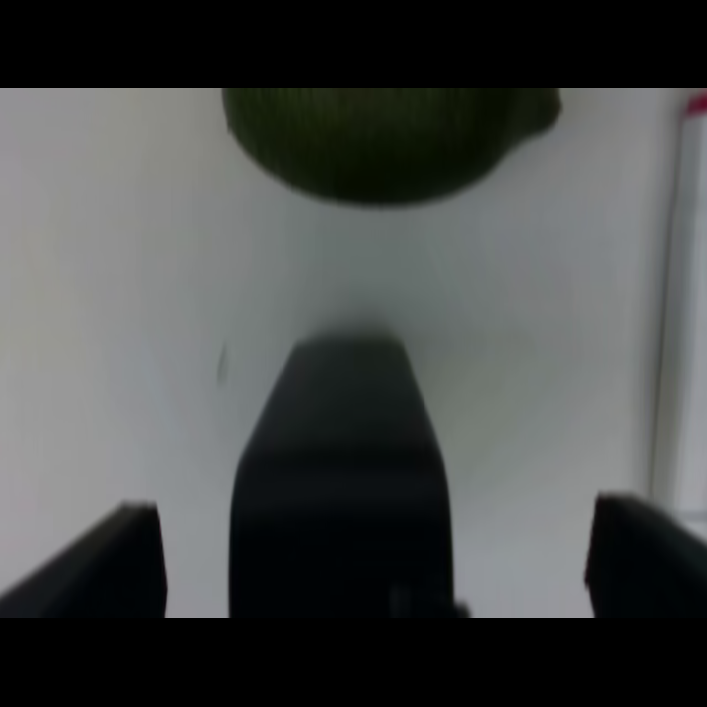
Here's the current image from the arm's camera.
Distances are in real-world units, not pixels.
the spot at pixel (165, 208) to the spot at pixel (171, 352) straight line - 4.0 centimeters
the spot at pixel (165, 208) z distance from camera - 18.3 centimeters
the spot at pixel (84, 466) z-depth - 19.7 centimeters
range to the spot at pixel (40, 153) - 17.9 centimeters
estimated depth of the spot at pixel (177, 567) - 20.4 centimeters
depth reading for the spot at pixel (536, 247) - 18.7 centimeters
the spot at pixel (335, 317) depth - 19.0 centimeters
